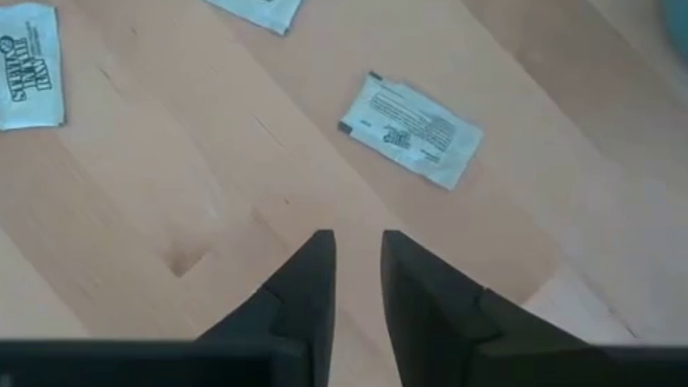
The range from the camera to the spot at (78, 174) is 19.7 centimetres.
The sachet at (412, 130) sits 21.3 centimetres from the camera.
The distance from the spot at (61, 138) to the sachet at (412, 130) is 16.4 centimetres.
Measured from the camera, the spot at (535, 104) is 22.0 centimetres away.
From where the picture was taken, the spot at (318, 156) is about 20.8 centimetres away.
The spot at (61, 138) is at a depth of 19.8 centimetres.
